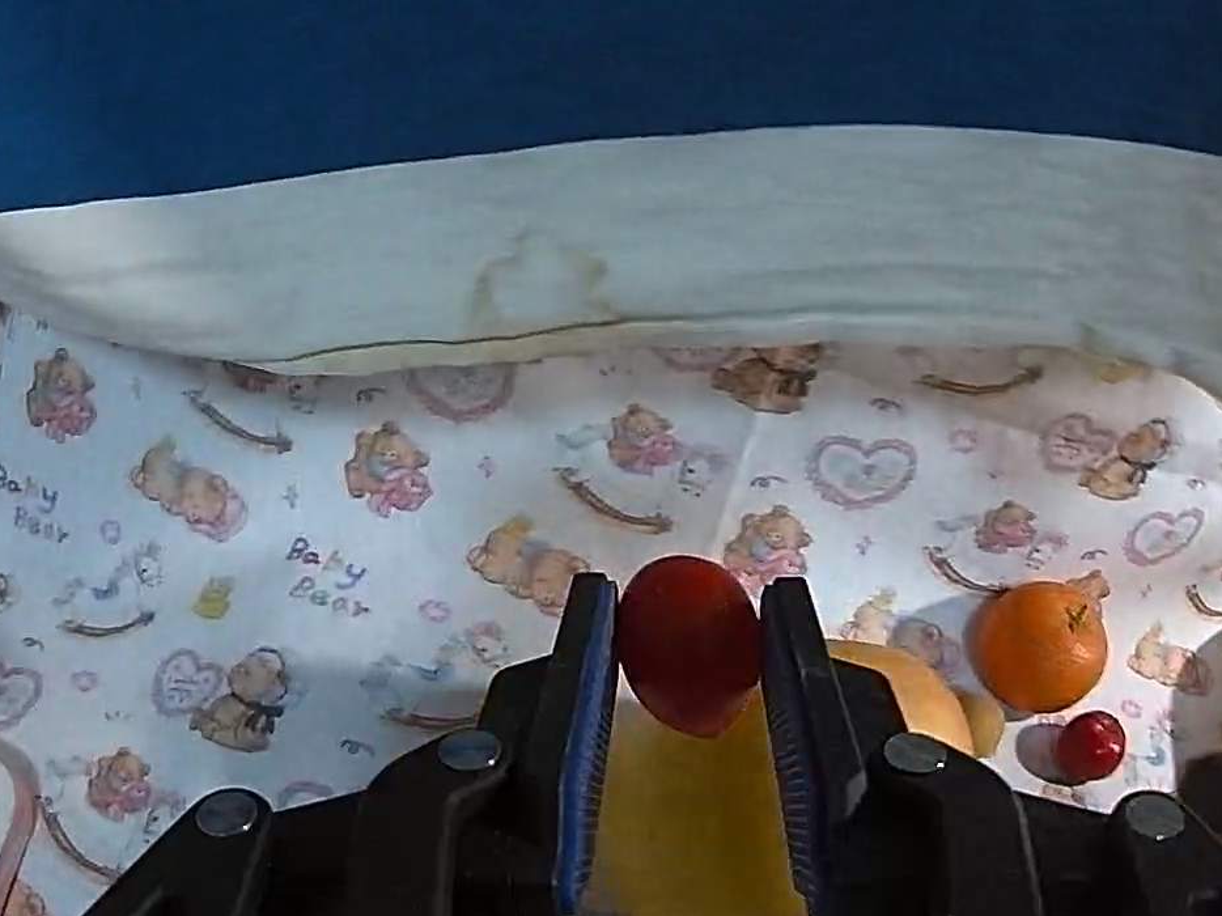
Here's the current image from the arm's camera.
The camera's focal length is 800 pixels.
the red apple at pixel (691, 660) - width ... 27 millimetres
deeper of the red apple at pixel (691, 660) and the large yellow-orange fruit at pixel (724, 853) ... the large yellow-orange fruit
